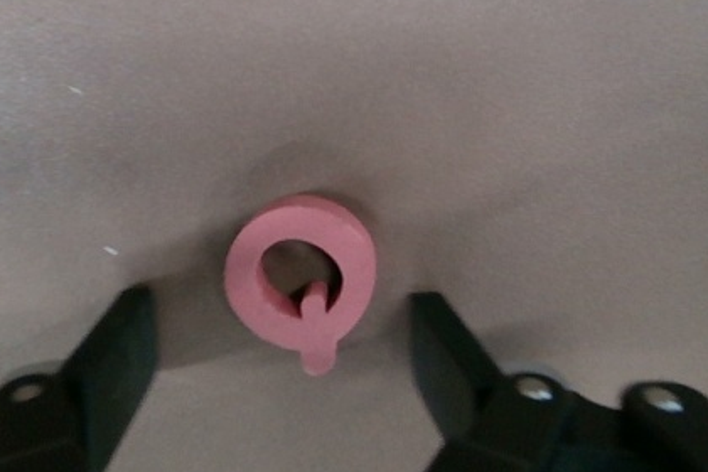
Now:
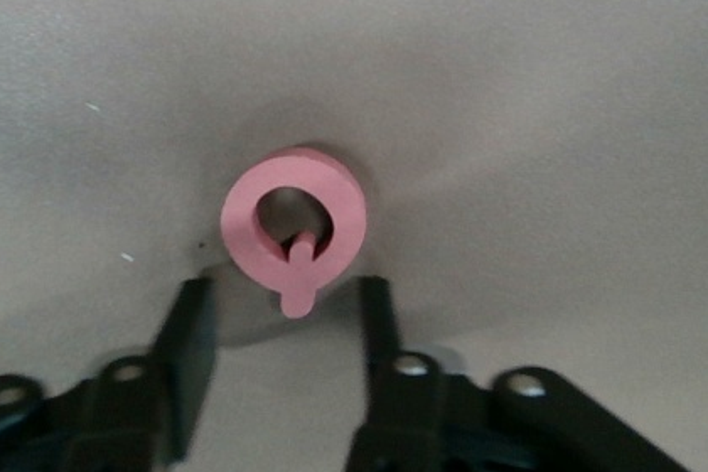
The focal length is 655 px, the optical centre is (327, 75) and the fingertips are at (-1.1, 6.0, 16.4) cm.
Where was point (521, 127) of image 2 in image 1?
[536, 148]
